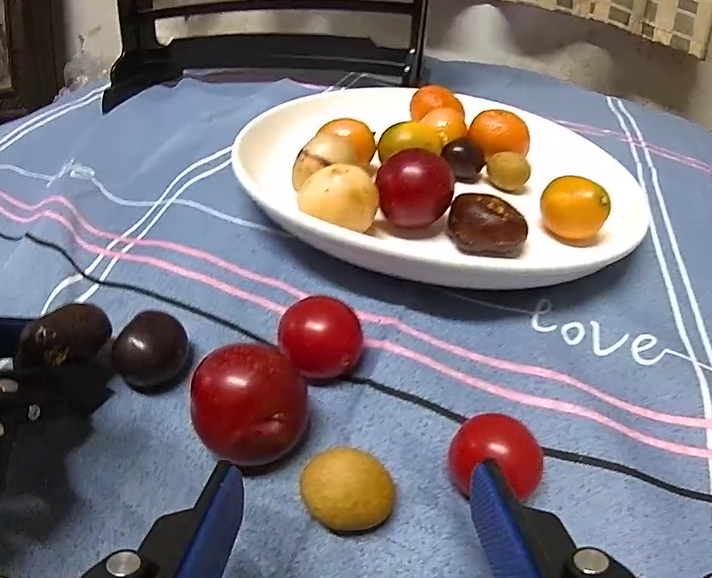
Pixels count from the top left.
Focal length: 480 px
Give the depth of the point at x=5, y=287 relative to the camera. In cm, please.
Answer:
21.6 cm.
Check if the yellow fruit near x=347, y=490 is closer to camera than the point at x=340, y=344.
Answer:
Yes.
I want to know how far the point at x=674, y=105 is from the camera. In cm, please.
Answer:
84.8 cm.
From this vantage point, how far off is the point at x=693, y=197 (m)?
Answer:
0.306 m.
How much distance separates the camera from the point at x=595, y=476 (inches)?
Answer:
Looks like 5.5 in.
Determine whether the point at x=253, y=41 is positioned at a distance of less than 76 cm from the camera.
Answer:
Yes.
